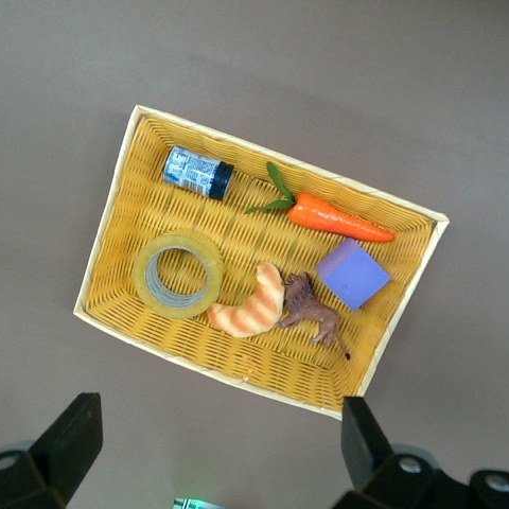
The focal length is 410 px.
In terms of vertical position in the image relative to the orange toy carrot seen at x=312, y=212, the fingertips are further down.
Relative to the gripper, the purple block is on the right.
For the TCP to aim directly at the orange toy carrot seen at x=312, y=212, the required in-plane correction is 87 millimeters to the right and 73 millimeters up.
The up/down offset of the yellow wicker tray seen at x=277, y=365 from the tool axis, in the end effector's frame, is 137 millimeters down.
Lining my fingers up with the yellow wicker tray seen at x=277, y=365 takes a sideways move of 48 millimeters to the right.
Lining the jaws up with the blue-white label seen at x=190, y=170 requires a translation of 61 millimeters to the left and 123 millimeters up.
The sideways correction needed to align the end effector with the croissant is 3 millimeters to the right.
